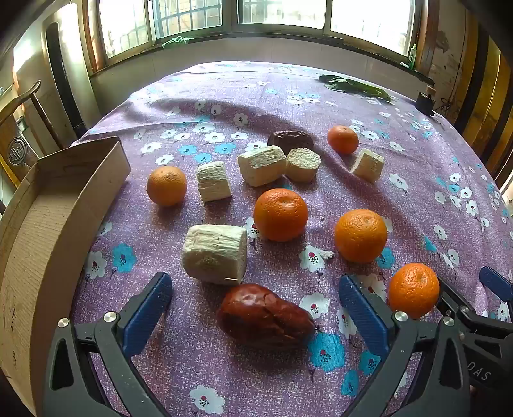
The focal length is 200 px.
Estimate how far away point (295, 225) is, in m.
0.116
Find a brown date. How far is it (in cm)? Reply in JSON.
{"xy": [252, 314], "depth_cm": 7.6}
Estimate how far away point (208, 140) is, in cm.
20.4
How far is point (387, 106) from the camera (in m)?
0.317
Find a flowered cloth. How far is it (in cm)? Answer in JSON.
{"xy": [168, 122], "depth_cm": 23.9}
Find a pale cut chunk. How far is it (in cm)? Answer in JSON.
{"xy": [214, 252], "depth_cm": 8.9}
